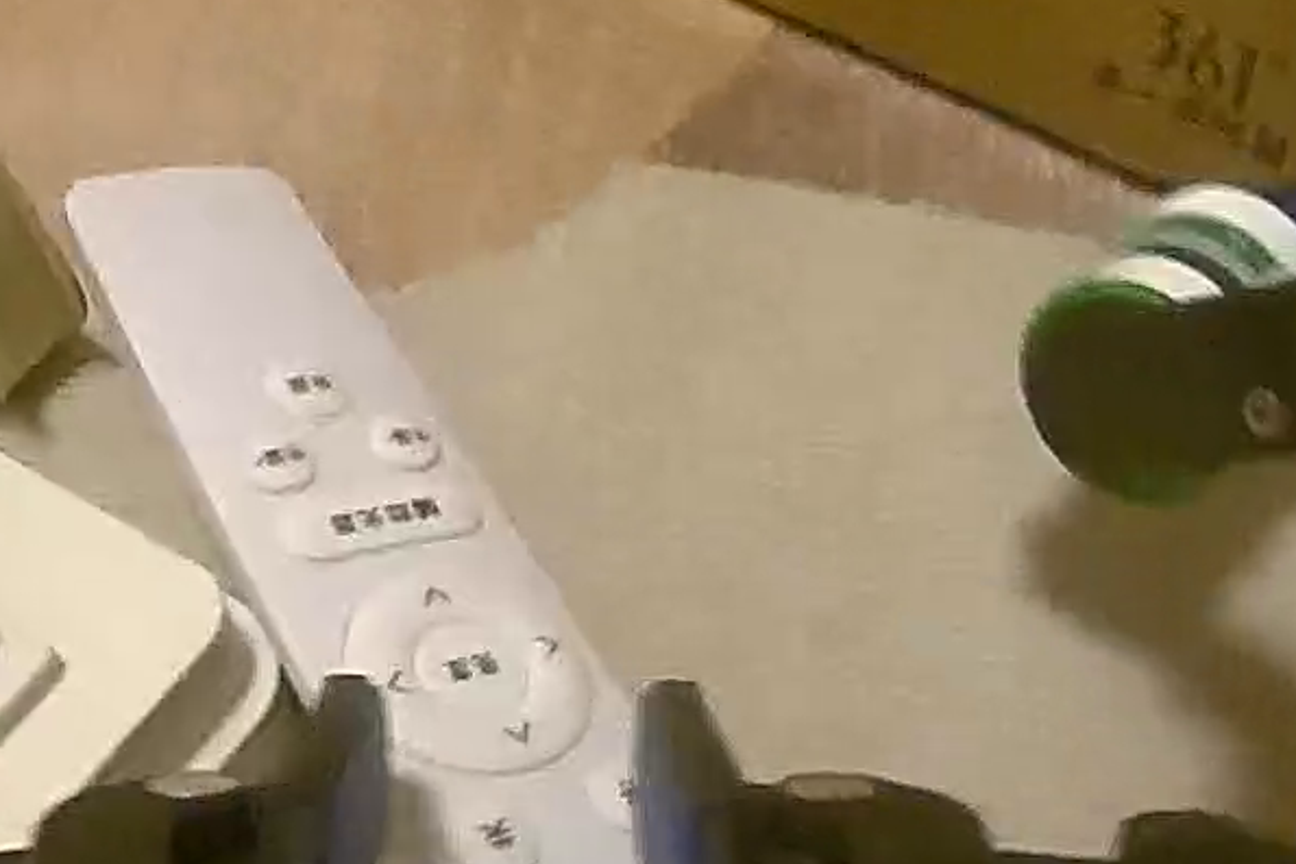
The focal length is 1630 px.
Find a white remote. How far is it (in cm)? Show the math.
Position in the image: (362, 525)
Endpoints: (270, 630), (499, 508)
Size in the image = √((499 − 270)² + (630 − 508)²) = 259 px
Real size ≈ 3.1 cm
Distance from the camera = focal length × real size / size in the image = 1630 × 3.1 / 259 = 19.5 cm
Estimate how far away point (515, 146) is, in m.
0.288
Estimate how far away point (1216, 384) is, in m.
0.160
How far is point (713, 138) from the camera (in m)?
0.287
